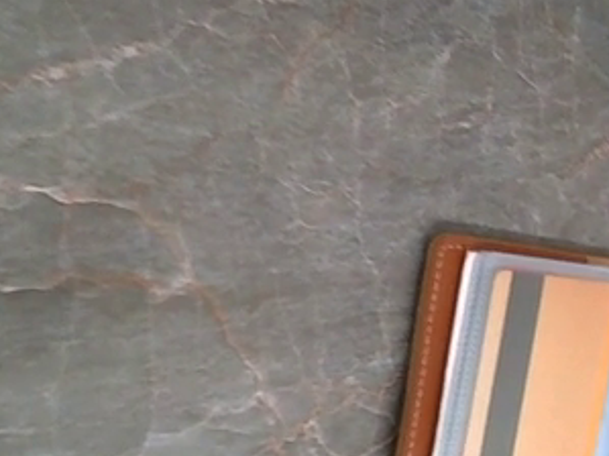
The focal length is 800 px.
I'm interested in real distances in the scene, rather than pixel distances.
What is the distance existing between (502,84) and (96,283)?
4.82 inches

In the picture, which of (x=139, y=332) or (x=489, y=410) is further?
(x=489, y=410)

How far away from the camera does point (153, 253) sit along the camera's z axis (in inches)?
7.36

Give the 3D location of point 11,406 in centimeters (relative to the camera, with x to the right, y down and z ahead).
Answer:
(-6.3, 3.9, 17.7)

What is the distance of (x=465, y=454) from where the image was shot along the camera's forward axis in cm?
22.2

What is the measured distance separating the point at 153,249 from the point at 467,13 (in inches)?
4.14

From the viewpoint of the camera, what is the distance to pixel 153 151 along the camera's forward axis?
184 millimetres

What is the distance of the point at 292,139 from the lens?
19.9cm

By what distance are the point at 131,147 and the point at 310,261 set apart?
0.05 m

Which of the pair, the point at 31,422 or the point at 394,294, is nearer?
the point at 31,422

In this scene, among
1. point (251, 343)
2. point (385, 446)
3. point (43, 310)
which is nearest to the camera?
point (43, 310)

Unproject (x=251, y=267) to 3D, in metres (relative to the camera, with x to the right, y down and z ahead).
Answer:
(-0.013, 0.010, 0.198)

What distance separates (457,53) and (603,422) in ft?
0.41

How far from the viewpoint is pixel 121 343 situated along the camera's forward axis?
186mm

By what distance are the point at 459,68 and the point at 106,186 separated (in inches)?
3.91

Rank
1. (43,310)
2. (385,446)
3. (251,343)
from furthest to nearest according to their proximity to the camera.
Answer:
(385,446), (251,343), (43,310)

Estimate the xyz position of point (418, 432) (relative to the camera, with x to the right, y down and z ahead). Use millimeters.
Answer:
(32, 57, 218)

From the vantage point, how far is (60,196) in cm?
17.7

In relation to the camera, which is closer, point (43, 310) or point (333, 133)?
point (43, 310)

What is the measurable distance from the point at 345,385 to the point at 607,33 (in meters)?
0.13

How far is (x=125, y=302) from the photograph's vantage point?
0.19 meters

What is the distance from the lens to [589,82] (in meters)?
0.24

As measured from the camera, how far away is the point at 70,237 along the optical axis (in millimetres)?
179
